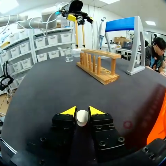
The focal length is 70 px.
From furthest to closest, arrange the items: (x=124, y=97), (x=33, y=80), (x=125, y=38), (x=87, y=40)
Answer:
(x=125, y=38)
(x=87, y=40)
(x=33, y=80)
(x=124, y=97)

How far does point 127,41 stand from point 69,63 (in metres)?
3.917

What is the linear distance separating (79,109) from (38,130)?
0.096 metres

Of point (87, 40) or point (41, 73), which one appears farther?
point (87, 40)

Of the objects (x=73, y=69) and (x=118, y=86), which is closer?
(x=118, y=86)

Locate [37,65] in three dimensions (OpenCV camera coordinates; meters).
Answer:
(-0.386, -0.142, 0.521)

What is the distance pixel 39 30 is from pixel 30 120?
2.030m

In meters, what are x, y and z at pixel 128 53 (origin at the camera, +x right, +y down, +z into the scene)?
(2.112, -1.326, 2.682)

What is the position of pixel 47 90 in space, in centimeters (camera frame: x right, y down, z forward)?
(-11.2, 2.3, 21.0)

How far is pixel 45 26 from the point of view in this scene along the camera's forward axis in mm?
338

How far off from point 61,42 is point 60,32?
52.9 centimetres

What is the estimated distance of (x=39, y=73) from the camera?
0.357 metres

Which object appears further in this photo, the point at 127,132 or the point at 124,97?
the point at 124,97

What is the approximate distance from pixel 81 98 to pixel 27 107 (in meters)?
0.149

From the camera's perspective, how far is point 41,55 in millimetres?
1540

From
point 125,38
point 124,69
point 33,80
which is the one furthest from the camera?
point 125,38

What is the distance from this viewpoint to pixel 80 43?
2.285m

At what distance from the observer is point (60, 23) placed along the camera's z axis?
1522mm

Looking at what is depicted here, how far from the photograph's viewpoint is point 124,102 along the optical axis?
0.142 m

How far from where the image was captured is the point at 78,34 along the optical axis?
6.899ft

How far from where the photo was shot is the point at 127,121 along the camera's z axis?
101 millimetres

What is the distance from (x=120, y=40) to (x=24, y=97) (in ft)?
11.754

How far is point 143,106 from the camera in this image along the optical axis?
0.119 m
